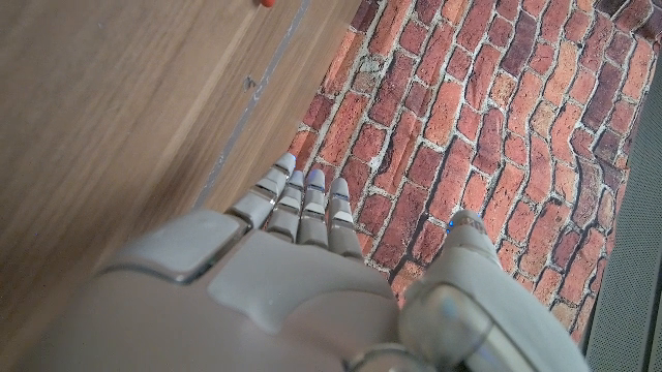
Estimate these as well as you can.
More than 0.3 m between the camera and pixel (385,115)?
Yes.
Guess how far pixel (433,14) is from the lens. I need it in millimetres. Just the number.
605
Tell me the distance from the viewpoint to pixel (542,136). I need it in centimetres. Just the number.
60.2
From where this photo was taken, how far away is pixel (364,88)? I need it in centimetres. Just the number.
55.6
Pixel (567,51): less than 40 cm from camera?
No.
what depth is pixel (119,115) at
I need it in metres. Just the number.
0.125
